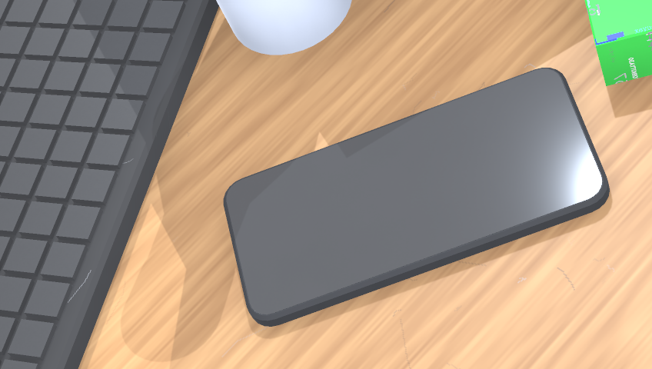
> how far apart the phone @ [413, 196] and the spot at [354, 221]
3cm
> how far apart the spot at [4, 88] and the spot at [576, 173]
28cm
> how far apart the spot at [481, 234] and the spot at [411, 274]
3cm
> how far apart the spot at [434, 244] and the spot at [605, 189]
7cm
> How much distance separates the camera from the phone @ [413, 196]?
67cm
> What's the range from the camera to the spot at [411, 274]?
66cm
